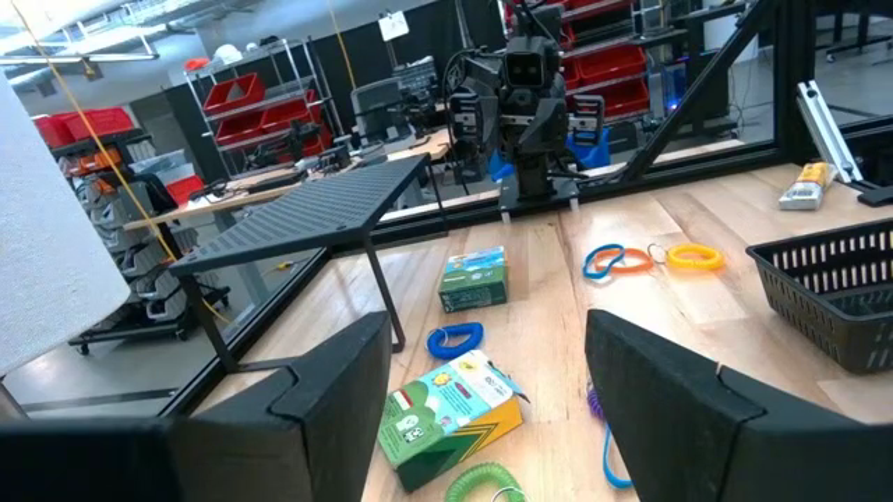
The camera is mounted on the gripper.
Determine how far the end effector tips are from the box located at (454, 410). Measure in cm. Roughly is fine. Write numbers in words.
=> twenty-three centimetres
